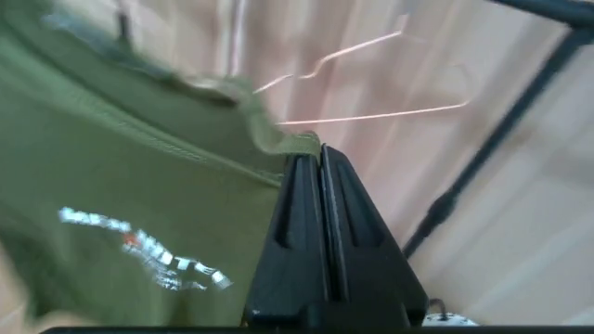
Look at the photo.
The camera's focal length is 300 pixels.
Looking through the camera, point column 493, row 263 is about 795 millimetres away.
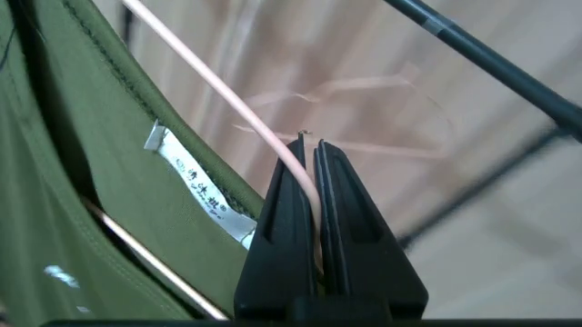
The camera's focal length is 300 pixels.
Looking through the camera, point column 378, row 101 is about 614 millimetres away.
